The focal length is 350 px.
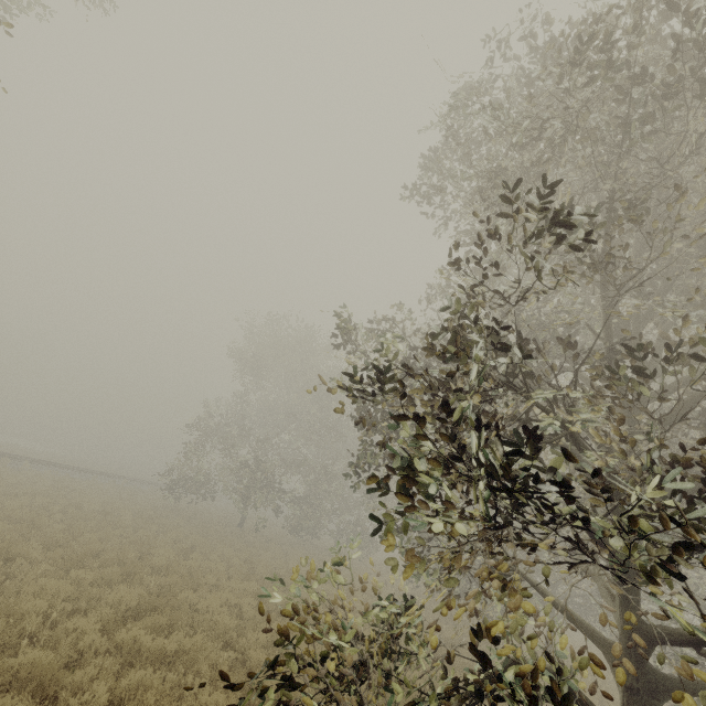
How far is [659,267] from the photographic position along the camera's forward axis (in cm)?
724

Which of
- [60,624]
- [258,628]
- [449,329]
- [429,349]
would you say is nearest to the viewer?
[449,329]

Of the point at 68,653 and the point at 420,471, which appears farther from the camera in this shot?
the point at 68,653

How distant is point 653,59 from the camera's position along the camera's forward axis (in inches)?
227

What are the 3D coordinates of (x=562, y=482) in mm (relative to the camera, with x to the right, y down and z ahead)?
(1245, 772, 2102)

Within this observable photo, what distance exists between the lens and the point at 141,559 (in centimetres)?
1202

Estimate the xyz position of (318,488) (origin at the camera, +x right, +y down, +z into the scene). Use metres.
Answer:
(-2.57, 10.01, 26.14)

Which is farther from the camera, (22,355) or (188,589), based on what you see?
(22,355)

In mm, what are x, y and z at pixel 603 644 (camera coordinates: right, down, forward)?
(3655, 4249, 5141)

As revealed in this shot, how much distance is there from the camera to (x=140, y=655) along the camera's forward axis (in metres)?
6.75

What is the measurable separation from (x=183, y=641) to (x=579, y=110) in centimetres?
1188

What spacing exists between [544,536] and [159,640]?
753cm

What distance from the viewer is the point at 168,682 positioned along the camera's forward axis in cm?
590

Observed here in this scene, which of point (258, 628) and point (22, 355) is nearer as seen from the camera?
point (258, 628)

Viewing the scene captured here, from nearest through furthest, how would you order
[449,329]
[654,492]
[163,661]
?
[654,492]
[449,329]
[163,661]

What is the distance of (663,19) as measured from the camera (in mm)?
5492

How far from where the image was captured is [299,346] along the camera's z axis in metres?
26.6

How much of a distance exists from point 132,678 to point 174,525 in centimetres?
1709

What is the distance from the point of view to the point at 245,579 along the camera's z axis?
44.4 feet

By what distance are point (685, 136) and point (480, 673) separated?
7.16 meters

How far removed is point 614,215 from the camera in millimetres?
5305

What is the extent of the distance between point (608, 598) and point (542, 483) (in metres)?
5.08
